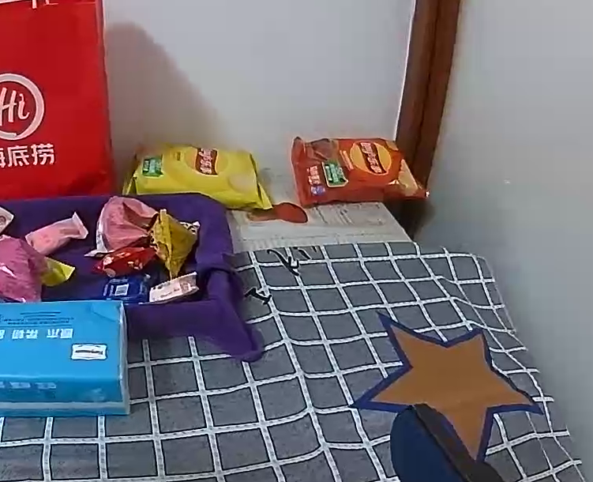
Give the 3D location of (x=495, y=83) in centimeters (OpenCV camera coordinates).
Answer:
(28.3, -21.4, 61.0)

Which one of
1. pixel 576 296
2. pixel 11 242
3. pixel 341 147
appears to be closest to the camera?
pixel 11 242

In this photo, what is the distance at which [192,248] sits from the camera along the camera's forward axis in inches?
20.27

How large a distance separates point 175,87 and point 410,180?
1.211 ft

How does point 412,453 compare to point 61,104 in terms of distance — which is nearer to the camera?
point 412,453

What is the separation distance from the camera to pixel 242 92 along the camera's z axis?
68.9 centimetres

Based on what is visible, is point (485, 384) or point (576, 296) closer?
point (485, 384)

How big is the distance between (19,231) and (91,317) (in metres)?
0.245

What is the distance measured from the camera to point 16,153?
0.509m

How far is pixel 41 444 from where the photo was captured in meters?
0.307

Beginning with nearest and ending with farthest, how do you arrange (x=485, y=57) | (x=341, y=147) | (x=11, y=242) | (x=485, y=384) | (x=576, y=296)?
(x=11, y=242)
(x=485, y=384)
(x=576, y=296)
(x=485, y=57)
(x=341, y=147)

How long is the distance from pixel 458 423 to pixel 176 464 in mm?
240

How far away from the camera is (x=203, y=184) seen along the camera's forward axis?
614 mm

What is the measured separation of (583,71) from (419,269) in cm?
31.1

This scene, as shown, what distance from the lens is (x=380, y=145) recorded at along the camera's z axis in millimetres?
735

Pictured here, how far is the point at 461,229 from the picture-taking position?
0.720 metres

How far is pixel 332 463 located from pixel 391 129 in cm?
59.3

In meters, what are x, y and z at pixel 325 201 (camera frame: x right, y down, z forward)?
(0.042, -0.055, 0.688)

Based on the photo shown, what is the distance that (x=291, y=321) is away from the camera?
1.540 feet

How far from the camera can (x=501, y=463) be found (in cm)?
36.1

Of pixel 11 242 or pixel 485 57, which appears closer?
pixel 11 242

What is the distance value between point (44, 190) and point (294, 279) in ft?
1.065

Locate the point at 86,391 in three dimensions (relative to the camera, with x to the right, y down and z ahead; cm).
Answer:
(-15.1, 11.1, 32.0)
